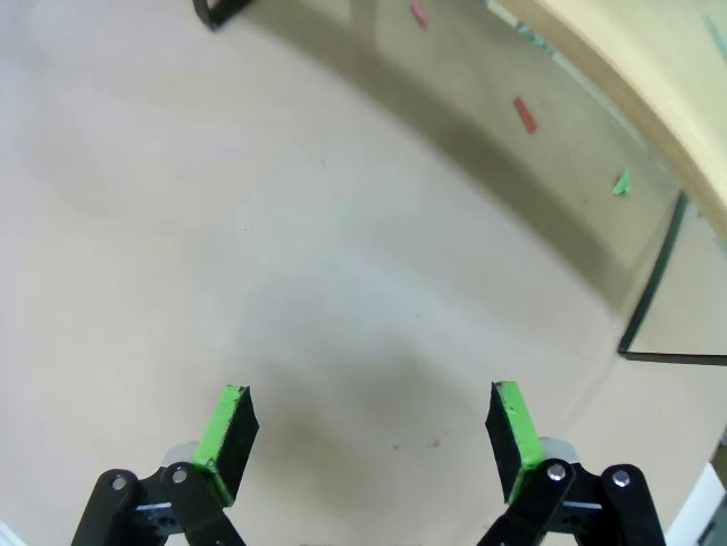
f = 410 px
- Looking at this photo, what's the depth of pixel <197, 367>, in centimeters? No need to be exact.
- 24 centimeters
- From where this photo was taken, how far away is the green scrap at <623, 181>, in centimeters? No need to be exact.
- 29 centimeters
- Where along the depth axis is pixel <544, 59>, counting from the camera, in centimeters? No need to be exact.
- 29 centimeters
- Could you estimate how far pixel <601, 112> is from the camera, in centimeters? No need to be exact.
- 29 centimeters
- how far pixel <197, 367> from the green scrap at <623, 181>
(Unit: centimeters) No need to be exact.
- 35 centimeters
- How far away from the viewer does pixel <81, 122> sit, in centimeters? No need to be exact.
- 24 centimeters
